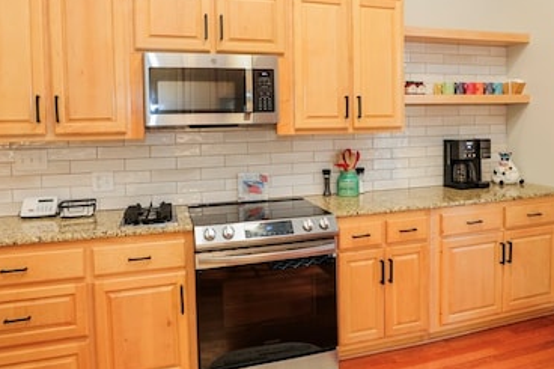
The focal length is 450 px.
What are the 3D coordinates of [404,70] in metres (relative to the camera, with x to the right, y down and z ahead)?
(0.89, -0.80, 3.03)

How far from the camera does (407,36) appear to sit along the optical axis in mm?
3028

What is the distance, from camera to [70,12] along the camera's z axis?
91.2 inches

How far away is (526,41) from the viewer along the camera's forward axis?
10.6 ft

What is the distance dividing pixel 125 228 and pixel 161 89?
0.73 m

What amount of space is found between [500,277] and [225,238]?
1.89 m

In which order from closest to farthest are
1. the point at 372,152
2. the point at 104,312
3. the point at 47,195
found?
the point at 104,312 < the point at 47,195 < the point at 372,152

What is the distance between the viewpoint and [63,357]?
7.69ft

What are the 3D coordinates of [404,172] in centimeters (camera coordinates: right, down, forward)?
(97, -10, 335)

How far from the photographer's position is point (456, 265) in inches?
113

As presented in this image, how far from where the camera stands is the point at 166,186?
115 inches

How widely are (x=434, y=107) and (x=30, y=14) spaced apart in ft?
8.82

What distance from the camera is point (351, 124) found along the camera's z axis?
2761 millimetres

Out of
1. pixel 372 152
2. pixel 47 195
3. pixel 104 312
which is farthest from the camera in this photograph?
pixel 372 152

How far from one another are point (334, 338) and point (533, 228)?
1.58m

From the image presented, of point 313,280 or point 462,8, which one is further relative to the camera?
point 462,8

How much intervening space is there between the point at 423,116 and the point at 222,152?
1.56m

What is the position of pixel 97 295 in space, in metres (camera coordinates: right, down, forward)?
(-0.86, 0.53, 2.33)

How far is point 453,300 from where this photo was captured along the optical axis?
2.89 metres

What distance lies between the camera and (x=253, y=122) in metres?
2.55

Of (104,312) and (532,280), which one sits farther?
(532,280)

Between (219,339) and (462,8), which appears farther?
(462,8)

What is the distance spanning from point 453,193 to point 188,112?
1.87 m
